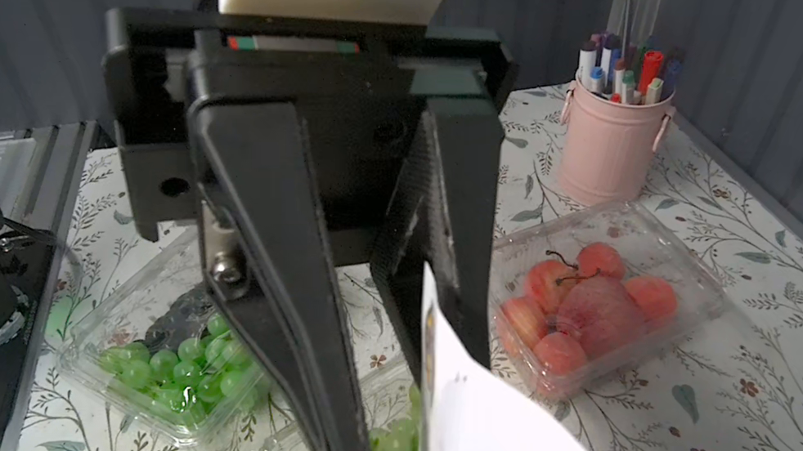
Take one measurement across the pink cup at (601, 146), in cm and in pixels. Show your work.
True span ≈ 8.6 cm
Edges: (565, 140), (653, 155)
Apparent span = √((653 − 565)² + (155 − 140)²) = 89 px
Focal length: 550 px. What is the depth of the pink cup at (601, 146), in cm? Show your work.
Distance = focal length × true span / apparent span = 550 × 8.6 / 89 = 53.1 cm
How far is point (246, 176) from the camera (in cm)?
10.8
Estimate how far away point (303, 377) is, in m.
0.115
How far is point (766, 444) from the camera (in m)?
0.402
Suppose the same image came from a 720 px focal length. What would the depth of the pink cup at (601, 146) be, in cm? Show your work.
Distance = focal length × true span / apparent span = 720 × 8.6 / 89 = 69.6 cm
